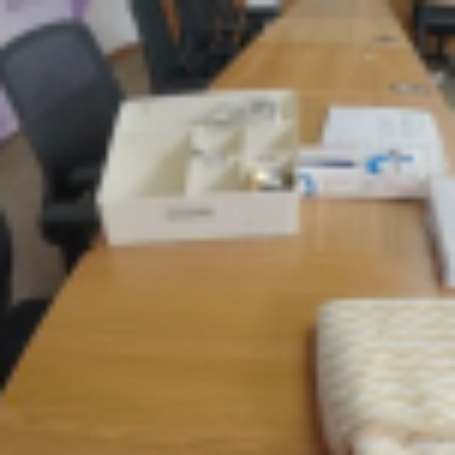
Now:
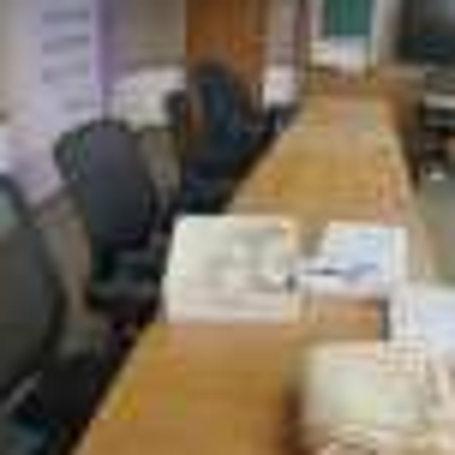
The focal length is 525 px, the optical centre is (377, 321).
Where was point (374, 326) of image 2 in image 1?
[412, 236]
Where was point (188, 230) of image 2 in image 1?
[137, 118]
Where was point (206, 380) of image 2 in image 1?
[158, 339]
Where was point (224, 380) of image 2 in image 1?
[187, 337]
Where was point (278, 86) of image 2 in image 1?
out of view
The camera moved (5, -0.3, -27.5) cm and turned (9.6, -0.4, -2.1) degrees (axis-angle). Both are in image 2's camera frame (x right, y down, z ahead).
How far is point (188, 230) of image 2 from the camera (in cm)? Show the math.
In image 1: (137, 118)
Lens distortion: too large to triangulate
Depth ≈ 85.9 cm
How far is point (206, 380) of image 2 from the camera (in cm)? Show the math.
In image 1: (158, 339)
Lens distortion: too large to triangulate
Depth ≈ 67.9 cm
